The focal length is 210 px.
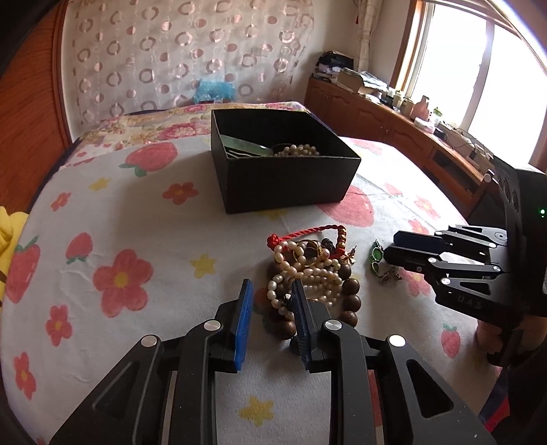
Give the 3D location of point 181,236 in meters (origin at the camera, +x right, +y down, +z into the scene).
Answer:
(-0.075, 0.003, 0.160)

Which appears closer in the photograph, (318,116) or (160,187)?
(160,187)

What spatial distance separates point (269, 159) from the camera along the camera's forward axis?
0.493ft

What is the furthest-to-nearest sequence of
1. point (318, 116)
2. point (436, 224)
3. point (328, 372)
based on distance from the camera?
point (318, 116) > point (436, 224) > point (328, 372)

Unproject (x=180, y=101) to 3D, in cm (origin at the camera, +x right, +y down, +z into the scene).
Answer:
(-86.7, -122.2, 154.8)

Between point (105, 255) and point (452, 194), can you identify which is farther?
point (452, 194)

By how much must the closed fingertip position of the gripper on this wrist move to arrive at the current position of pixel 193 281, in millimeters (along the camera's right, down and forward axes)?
(-55, 0, 7)

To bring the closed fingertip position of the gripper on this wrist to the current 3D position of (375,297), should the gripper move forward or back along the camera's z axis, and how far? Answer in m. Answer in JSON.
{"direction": "forward", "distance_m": 0.020}

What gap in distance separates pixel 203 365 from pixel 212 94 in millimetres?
2051

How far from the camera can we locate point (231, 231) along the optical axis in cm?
17.2

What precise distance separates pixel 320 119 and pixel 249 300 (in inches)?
84.25

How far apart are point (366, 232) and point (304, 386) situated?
0.503 ft

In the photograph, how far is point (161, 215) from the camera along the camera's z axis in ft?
0.561

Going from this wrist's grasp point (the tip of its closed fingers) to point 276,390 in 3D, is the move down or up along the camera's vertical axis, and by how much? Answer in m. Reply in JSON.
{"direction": "down", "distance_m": 0.058}

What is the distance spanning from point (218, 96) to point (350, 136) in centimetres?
122.2

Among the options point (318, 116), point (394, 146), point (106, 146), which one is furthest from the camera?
point (318, 116)

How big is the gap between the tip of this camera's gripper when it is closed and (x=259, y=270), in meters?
0.025

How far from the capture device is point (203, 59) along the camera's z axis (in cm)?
132.7

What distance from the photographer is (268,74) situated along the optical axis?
5.302ft

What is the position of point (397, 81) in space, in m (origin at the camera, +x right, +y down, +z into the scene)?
(1.112, -1.353, 1.277)

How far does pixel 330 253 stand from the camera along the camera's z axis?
15.0 centimetres

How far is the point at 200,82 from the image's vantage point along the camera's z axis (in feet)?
4.904

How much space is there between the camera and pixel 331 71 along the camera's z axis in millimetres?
1562

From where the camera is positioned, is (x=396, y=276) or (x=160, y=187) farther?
(x=160, y=187)

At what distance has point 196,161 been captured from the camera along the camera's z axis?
0.766 ft

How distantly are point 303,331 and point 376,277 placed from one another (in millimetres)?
116

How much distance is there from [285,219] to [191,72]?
2003 millimetres
